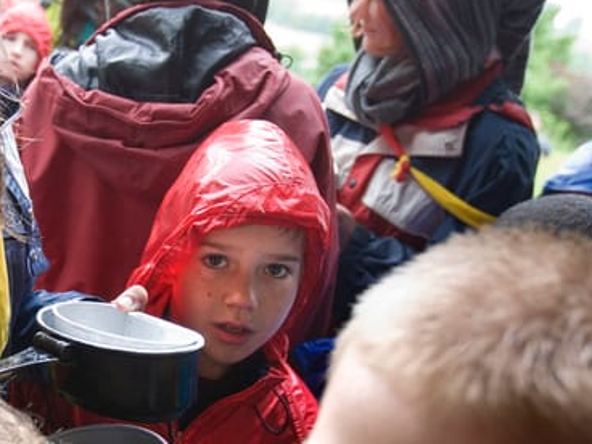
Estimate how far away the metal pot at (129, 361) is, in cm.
104.1
